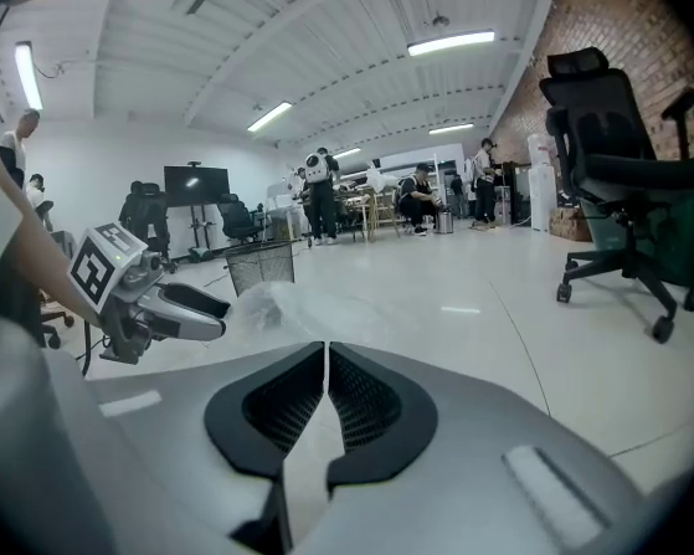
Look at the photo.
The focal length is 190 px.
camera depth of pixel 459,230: 2.67 m
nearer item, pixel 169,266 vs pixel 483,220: pixel 169,266
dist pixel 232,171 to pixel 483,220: 5.35 m
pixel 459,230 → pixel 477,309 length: 2.64 m
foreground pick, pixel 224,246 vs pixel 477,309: pixel 477,309
